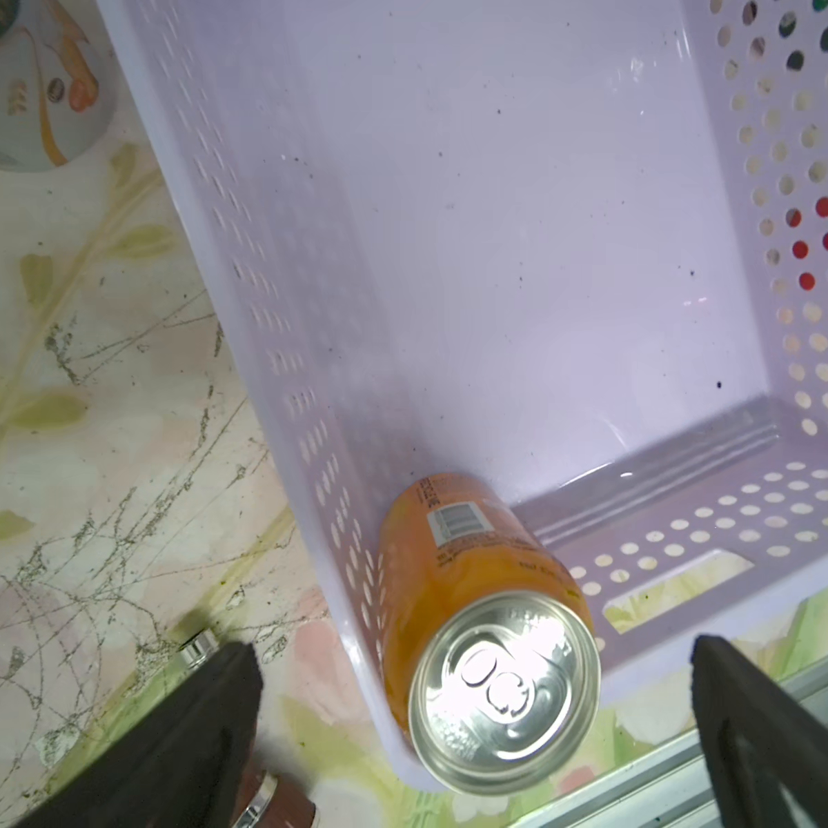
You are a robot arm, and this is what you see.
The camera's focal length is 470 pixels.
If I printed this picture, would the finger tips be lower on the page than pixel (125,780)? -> no
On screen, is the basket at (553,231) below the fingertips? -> no
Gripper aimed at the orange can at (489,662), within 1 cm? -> no
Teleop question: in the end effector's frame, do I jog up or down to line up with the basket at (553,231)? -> up
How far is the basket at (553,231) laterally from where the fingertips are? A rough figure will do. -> 0.04 m right
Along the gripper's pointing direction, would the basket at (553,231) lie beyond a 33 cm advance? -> no
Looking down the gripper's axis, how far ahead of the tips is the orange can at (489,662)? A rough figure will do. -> 0.02 m
